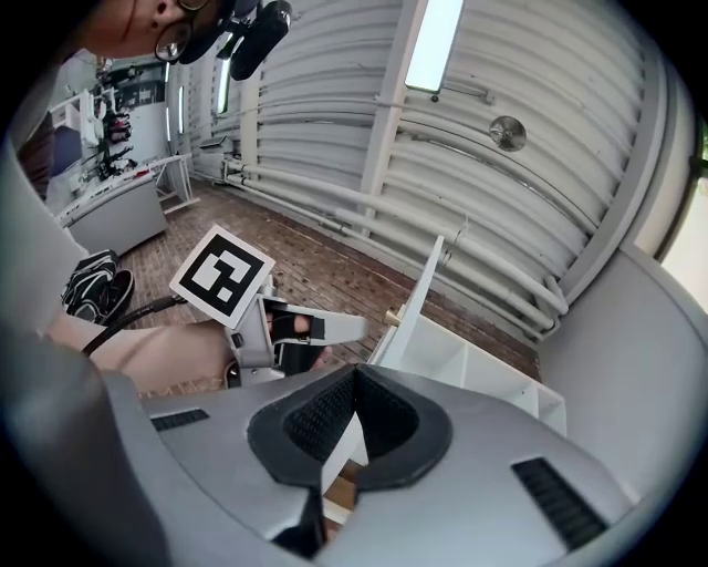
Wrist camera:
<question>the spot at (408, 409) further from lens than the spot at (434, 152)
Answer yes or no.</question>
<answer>no</answer>
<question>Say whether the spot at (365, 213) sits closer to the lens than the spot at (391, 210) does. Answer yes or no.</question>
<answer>no</answer>
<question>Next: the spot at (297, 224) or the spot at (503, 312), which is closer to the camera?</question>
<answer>the spot at (503, 312)</answer>
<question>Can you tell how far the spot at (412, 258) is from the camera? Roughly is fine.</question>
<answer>about 1212 millimetres</answer>
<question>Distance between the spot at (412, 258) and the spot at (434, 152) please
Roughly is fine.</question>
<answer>about 862 millimetres</answer>
